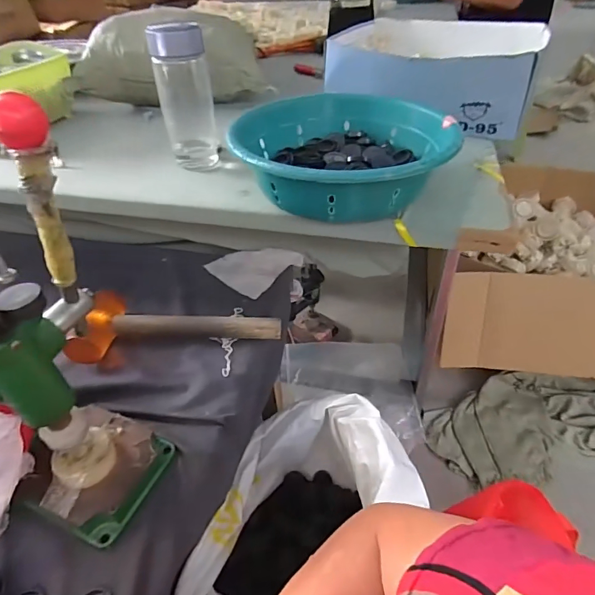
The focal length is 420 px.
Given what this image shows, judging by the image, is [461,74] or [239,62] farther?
[239,62]

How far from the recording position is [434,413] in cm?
106.8

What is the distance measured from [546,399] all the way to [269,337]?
2.712 ft

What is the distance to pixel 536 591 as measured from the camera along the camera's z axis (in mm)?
193

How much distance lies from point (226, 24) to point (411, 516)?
0.82 metres

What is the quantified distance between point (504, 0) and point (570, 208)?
3.229 feet

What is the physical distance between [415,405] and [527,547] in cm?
67.8

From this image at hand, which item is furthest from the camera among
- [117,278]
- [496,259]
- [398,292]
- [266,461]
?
[398,292]

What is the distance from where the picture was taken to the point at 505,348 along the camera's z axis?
4.654ft

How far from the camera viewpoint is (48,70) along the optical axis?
2.394 feet

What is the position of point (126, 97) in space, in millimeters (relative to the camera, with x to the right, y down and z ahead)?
(-327, -384, 804)

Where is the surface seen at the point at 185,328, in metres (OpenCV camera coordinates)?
(-0.161, 0.045, 0.603)

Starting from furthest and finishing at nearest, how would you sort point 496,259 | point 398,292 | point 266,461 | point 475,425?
point 398,292 → point 496,259 → point 475,425 → point 266,461

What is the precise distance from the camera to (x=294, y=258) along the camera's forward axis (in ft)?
2.34

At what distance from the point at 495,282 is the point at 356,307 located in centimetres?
50.8

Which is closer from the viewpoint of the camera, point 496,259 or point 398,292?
point 496,259

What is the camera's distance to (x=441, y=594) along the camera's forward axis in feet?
0.76

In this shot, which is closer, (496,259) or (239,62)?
(239,62)

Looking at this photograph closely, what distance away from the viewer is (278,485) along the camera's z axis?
708mm

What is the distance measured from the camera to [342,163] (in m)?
0.52

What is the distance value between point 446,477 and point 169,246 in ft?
2.59

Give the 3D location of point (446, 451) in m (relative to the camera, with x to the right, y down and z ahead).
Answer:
(0.349, 0.359, 0.982)

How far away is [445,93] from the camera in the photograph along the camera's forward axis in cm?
63.4
